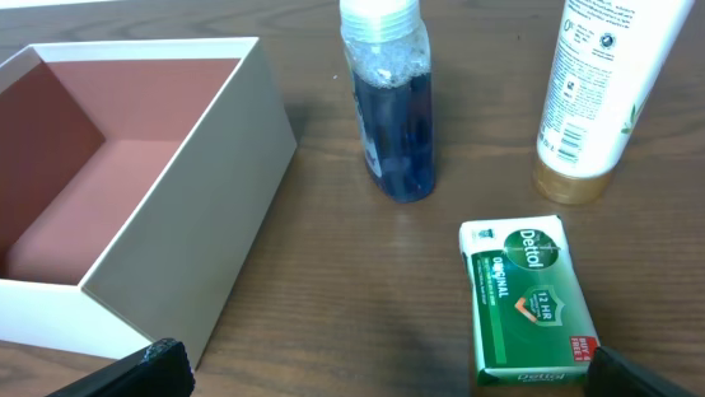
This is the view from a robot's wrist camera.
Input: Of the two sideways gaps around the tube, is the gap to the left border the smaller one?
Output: no
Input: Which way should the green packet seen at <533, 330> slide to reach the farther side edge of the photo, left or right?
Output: left
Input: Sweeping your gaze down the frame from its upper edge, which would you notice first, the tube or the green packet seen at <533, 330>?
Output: the tube
